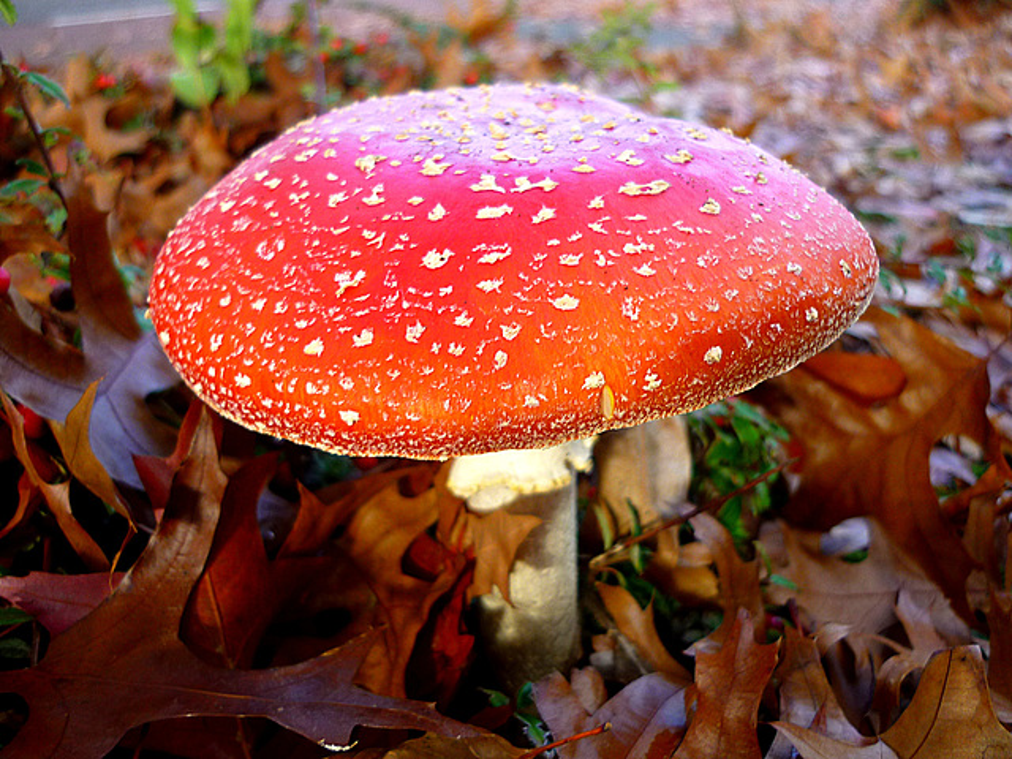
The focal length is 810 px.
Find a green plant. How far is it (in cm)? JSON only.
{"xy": [737, 462], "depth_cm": 21.1}
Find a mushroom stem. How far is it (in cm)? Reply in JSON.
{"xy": [536, 558], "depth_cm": 17.6}
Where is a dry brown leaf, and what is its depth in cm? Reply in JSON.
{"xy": [891, 446], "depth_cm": 18.1}
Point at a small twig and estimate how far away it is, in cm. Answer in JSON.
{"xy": [682, 519], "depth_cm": 17.5}
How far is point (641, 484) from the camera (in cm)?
19.3
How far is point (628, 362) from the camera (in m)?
0.121
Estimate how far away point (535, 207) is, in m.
0.127
